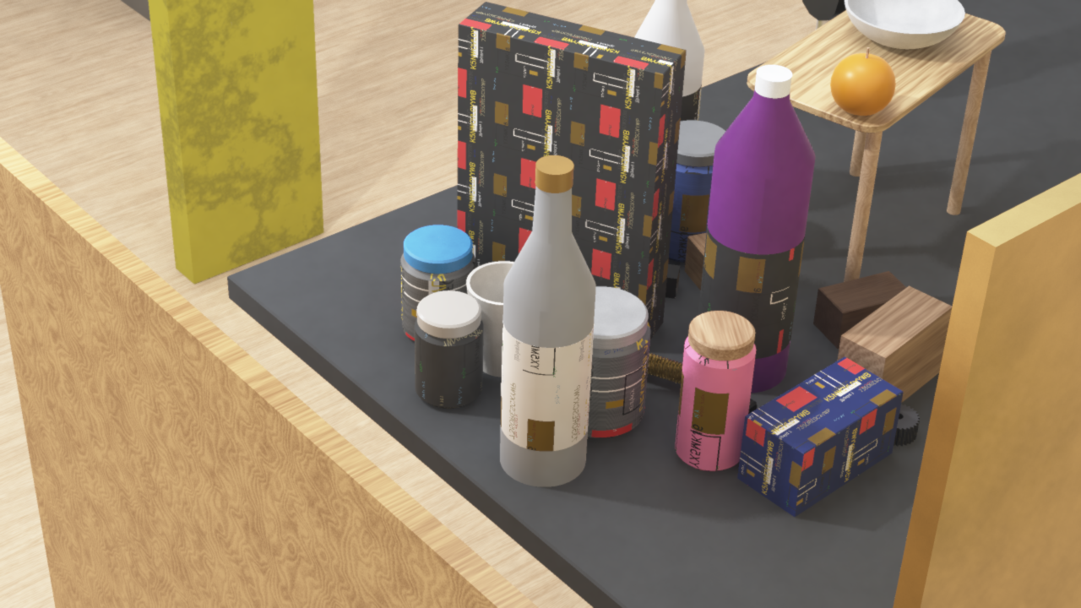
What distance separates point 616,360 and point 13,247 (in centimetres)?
53.7

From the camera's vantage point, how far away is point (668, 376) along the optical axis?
167.8 centimetres

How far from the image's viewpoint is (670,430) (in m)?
1.642

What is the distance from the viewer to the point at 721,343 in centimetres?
152.0

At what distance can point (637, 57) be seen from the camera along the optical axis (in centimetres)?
159.0

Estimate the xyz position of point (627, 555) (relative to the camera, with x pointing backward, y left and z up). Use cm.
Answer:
(-150.6, -7.2, -20.8)

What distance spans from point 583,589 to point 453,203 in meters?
0.578

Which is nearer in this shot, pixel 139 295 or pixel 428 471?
pixel 139 295

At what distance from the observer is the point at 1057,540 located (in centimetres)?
125.4

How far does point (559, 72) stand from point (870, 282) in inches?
15.29

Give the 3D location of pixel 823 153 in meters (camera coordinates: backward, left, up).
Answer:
(-2.057, -0.321, 0.171)

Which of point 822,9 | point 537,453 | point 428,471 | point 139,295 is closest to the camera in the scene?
point 139,295

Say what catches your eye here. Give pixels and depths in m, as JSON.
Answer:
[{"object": "bottle", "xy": [760, 221], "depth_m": 1.581}, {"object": "box", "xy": [582, 119], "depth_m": 1.627}]

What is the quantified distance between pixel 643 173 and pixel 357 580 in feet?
1.699

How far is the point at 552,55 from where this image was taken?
1606 millimetres

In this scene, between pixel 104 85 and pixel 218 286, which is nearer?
pixel 218 286

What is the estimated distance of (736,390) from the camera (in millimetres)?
1542

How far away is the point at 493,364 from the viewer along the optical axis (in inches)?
66.53
